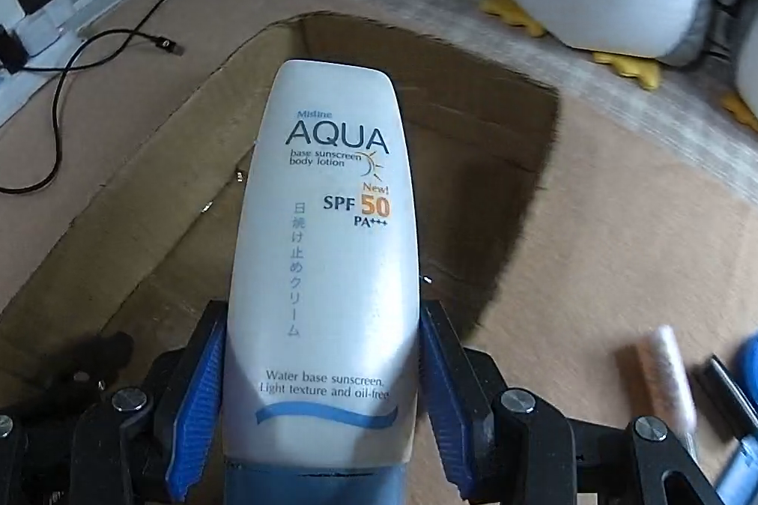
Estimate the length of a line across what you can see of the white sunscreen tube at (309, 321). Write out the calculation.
Actual size ≈ 4.4 cm
Endpoints: (228, 316), (417, 329)
Size in the image = √((417 − 228)² + (329 − 316)²) = 189 px
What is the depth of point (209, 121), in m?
0.24
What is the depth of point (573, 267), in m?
0.21
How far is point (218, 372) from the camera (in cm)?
9.8
